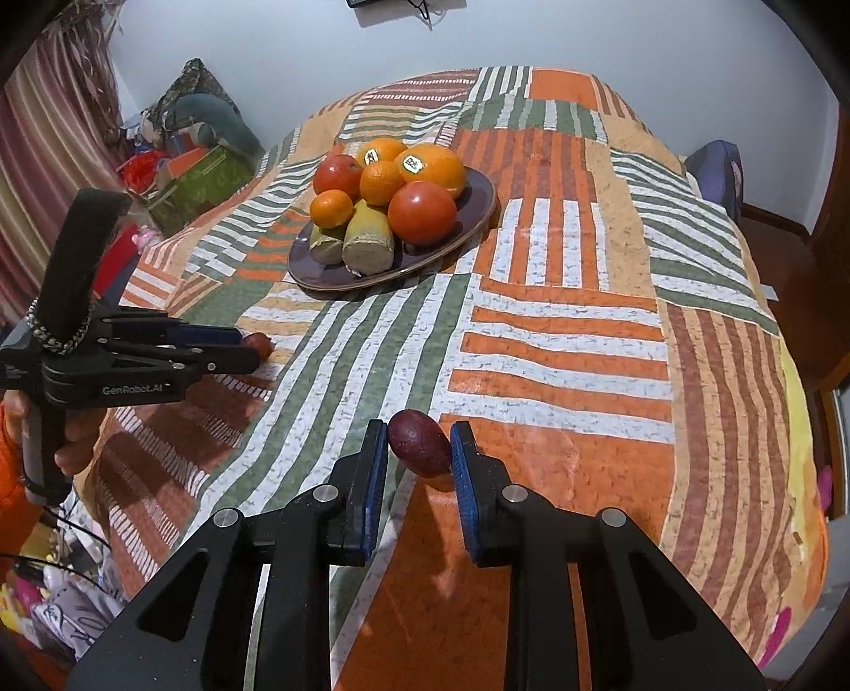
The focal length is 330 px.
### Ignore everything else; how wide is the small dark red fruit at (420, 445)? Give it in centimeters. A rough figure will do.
2 cm

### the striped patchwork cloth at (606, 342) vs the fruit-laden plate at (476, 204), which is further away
The fruit-laden plate

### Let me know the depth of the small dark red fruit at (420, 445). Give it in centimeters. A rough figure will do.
11 cm

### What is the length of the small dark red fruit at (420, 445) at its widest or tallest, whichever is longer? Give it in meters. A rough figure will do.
0.03 m

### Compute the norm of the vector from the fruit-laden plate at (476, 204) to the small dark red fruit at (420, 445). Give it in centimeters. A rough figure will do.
21 cm

